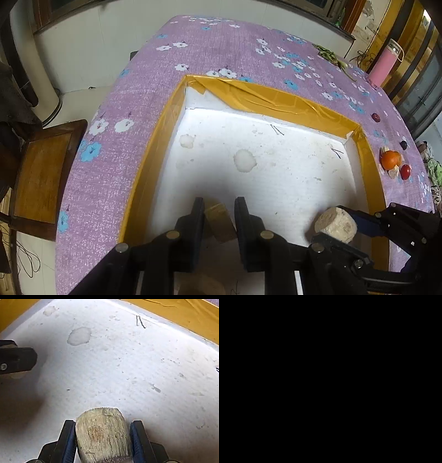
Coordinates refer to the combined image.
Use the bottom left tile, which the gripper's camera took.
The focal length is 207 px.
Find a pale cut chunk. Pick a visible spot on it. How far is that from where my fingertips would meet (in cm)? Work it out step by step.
Where the fingertips would meet: pixel (102, 429), depth ≈ 12.9 cm
Pale cut chunk: pixel (103, 438), depth ≈ 9.4 cm
Ahead = object depth − fingertip depth = 9.4 − 12.9 = -3.5 cm
Right of the fingertips ≈ 0.0 cm
Down from the fingertips ≈ -0.5 cm
Straight-line distance = √(ahead² + right² + down²) = √((-3.5)² + 0.0² + (-0.5)²) = 3.5 cm
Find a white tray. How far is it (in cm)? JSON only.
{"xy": [136, 364], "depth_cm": 16.2}
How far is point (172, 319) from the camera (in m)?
0.172
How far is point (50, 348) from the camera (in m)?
0.181
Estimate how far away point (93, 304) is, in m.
0.208
